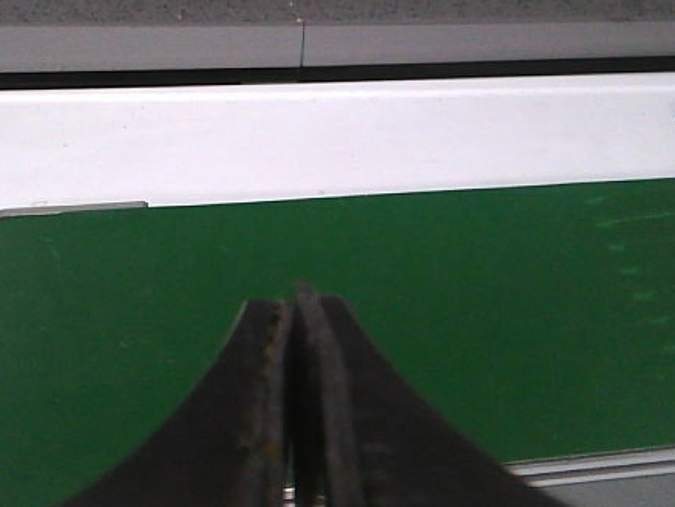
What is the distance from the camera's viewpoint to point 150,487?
2.68 inches

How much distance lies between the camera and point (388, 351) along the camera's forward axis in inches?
13.58

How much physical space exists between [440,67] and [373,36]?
0.216 ft

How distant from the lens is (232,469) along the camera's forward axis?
0.235 ft

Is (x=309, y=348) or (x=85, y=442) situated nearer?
(x=309, y=348)

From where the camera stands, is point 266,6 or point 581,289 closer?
point 581,289

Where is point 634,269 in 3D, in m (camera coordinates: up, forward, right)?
(-0.007, 0.385, 0.144)

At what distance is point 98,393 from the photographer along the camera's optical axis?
0.318 m

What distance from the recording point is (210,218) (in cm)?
38.2

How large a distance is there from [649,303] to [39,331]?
0.280 metres

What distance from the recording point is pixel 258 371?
3.76 inches

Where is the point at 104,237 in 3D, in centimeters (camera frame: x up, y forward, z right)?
(0.8, 36.9, -11.5)

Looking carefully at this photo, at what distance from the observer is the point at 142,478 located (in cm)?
7.0

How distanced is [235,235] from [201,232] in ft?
0.056

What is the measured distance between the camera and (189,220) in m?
0.380

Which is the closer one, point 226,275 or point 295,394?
point 295,394

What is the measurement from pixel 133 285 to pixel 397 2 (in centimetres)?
29.0

